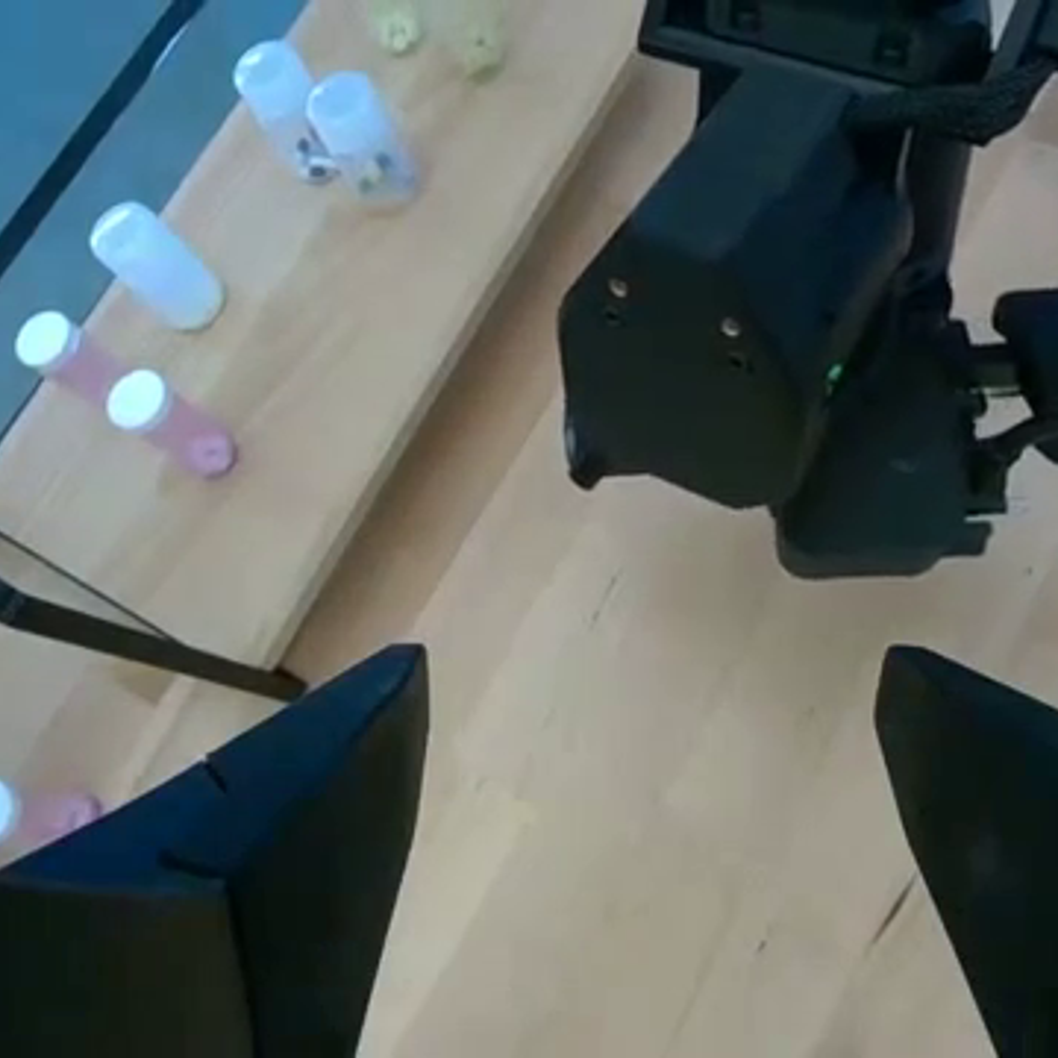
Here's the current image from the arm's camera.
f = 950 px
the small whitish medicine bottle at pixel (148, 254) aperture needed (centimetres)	3.3
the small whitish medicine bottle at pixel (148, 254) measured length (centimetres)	6.5
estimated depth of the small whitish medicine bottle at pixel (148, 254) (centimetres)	43.2
